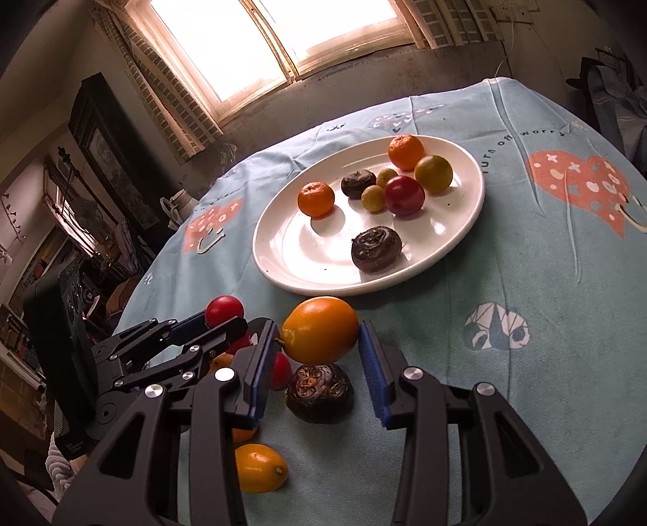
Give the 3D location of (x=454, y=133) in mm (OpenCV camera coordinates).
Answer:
(185, -180, 273)

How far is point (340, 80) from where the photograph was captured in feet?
2.700

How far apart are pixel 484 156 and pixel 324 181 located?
0.216 m

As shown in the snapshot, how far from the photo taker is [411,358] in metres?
0.146

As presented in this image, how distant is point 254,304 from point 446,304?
0.185 m

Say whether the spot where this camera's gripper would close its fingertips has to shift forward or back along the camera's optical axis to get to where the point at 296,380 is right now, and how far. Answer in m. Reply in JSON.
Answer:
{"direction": "forward", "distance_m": 0.023}

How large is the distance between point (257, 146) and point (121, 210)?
1.308 m

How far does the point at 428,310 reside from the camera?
0.163m

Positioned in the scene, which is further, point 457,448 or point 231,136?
point 231,136

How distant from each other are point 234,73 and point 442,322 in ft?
4.388

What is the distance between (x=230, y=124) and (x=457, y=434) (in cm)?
137.3

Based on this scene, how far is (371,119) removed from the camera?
0.454 metres

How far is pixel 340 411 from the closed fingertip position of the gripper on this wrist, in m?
0.063

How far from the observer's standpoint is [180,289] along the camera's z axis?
34.9 centimetres

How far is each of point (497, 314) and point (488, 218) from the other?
9.0 cm

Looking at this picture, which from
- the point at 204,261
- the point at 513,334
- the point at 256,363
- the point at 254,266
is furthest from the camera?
the point at 204,261

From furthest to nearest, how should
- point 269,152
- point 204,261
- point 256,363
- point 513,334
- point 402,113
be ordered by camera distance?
point 269,152 → point 402,113 → point 204,261 → point 513,334 → point 256,363

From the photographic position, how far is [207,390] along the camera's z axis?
0.216 ft

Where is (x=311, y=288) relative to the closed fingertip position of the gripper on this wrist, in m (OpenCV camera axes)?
(-0.008, -0.019, 0.055)

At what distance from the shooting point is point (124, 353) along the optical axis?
135 millimetres

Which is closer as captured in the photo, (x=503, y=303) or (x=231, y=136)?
(x=503, y=303)

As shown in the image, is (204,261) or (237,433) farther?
(204,261)

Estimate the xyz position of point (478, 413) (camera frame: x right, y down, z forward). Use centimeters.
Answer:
(4.9, 4.6, 5.5)

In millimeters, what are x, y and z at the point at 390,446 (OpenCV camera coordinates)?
(41, 107, 114)

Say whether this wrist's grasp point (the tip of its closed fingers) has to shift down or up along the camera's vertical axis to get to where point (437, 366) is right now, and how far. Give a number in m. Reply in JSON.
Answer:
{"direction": "down", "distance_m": 0.027}

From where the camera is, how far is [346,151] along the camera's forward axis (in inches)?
13.10

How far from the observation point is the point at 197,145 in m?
1.022
